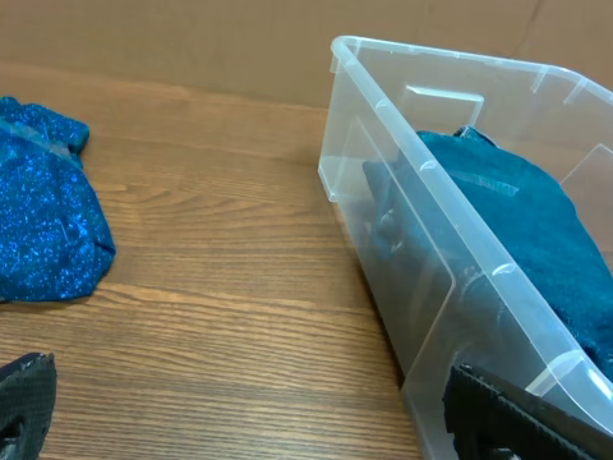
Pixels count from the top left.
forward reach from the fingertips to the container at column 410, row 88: 38.0 centimeters
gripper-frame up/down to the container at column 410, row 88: up: 1.6 centimeters
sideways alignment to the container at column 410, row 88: right: 16.2 centimeters
